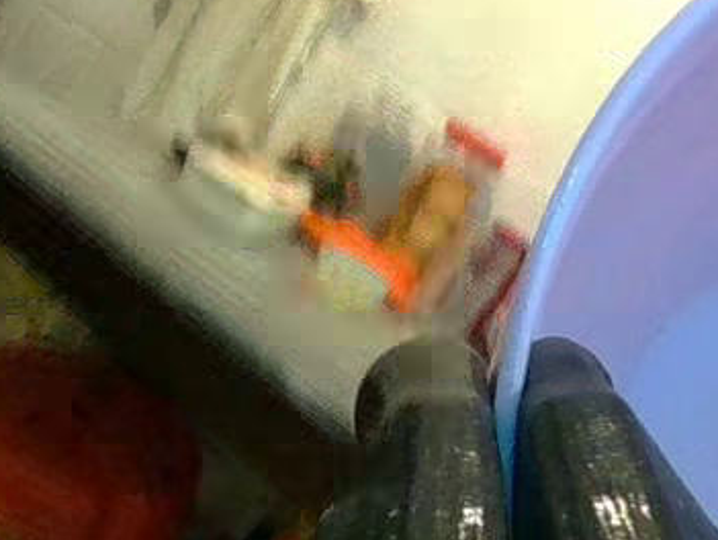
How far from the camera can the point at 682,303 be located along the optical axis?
0.119 meters

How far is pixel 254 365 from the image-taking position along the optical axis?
62.3 cm

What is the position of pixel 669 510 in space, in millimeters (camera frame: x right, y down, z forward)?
(24, 19, 63)

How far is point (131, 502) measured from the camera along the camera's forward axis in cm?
83.6

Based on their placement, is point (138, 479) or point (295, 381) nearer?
point (295, 381)

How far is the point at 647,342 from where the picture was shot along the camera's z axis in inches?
4.60

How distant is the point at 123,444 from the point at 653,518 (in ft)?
2.968

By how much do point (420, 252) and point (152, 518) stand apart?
0.560 m

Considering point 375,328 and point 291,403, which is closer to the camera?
point 291,403

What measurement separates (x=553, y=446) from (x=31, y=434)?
33.92 inches

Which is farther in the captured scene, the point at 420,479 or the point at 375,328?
the point at 375,328

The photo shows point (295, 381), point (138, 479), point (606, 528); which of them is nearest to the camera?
point (606, 528)

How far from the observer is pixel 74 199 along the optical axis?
714 millimetres

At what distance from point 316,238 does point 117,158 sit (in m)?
0.273

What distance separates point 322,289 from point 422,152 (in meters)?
0.470

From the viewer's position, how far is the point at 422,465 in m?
0.066

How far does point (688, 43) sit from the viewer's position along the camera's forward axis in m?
0.080

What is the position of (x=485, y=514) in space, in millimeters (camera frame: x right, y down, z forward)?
(10, 19, 62)

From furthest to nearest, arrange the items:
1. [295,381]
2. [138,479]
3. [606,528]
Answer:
[138,479] > [295,381] > [606,528]

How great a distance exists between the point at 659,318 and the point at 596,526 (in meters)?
0.062

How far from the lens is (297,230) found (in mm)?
1092

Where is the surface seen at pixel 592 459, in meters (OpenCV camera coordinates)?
(0.019, 0.016, 0.067)

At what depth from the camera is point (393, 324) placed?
3.189ft
